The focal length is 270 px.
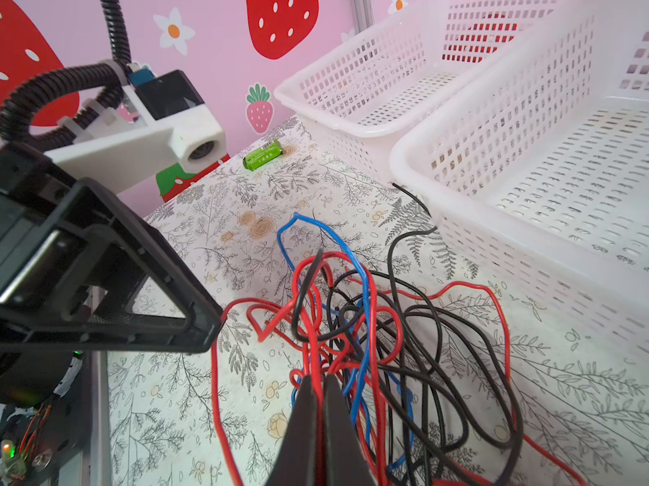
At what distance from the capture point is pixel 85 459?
252 mm

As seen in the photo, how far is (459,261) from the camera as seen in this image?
26.1 centimetres

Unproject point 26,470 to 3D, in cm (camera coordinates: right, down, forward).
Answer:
(-26.9, 19.3, 24.7)

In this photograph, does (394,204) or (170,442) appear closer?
(170,442)

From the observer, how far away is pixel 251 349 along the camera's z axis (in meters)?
0.27

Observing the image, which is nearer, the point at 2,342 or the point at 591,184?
the point at 2,342

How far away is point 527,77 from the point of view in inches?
10.31

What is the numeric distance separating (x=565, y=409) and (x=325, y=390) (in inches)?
7.32

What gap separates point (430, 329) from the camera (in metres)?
0.23

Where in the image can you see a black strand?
[411, 195]

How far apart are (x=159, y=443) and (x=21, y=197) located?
23.0cm

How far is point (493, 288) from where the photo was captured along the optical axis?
0.24m

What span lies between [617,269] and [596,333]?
9.3cm

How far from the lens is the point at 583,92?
0.31 meters

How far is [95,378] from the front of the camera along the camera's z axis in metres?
0.31

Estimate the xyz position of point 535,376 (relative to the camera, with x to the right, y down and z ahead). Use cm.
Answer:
(14.4, 8.6, 19.1)

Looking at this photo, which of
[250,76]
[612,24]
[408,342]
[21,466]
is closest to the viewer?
[408,342]

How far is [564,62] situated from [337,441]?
39.1 cm

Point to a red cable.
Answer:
(312, 336)
